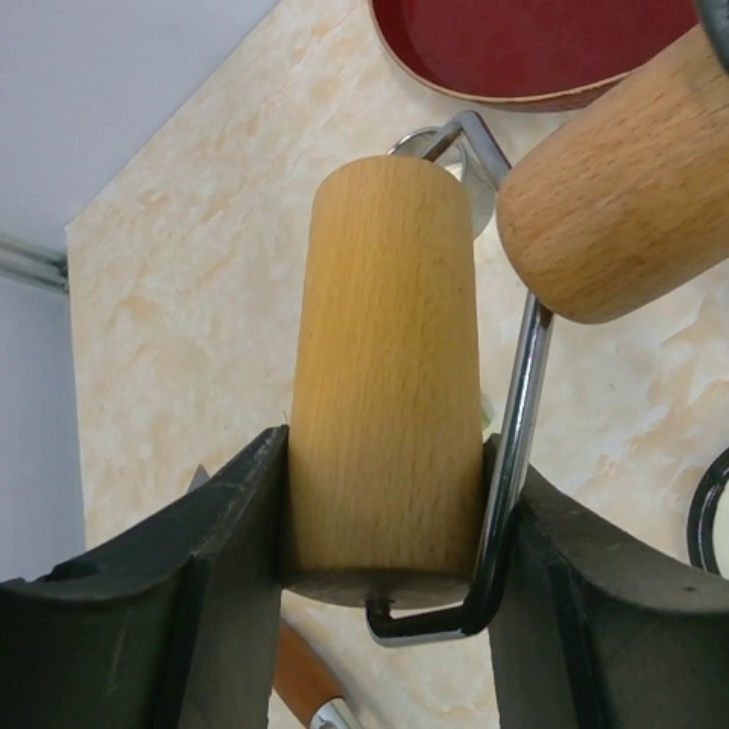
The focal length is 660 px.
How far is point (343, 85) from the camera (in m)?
0.447
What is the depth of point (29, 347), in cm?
63.5
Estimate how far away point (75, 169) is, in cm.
60.4
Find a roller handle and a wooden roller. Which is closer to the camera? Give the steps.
Roller handle: pixel (699, 155), depth ≈ 7.8 cm
Wooden roller: pixel (386, 410), depth ≈ 11.7 cm
Compare the depths: 7.8 < 11.7
Closer to the camera: roller handle
